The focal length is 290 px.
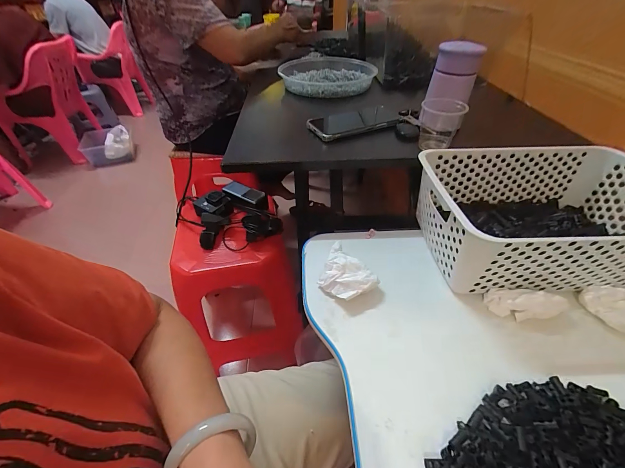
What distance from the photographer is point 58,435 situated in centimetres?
17.5

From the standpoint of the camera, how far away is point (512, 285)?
0.361 metres

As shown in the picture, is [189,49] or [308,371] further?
[189,49]

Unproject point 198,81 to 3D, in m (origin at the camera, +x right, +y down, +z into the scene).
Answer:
(-0.381, -0.511, 0.971)

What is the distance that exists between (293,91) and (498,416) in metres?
0.710

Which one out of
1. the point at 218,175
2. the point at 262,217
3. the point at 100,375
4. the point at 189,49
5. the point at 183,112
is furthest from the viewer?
the point at 218,175

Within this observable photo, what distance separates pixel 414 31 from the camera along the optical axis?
0.818 metres

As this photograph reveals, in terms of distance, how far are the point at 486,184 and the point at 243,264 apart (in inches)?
20.39

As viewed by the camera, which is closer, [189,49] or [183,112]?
[189,49]

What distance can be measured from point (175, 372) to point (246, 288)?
933 millimetres

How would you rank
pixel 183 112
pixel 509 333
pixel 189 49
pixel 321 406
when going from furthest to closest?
pixel 183 112 → pixel 189 49 → pixel 321 406 → pixel 509 333

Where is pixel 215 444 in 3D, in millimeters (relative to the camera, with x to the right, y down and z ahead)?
(-71, 154, 211)

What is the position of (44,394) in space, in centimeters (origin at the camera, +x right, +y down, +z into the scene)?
(-16.8, 10.1, 18.2)

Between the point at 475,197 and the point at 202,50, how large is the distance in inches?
33.44

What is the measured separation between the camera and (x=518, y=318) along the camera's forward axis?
34.6 cm

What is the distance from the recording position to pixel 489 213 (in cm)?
44.3

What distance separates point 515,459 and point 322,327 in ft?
0.669

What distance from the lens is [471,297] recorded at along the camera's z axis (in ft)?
1.216

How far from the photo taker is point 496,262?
324 millimetres

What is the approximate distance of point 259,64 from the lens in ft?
3.097

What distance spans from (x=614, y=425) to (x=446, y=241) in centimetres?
22.0

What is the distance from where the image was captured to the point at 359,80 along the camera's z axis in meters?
0.653

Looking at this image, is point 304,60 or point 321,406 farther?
point 304,60
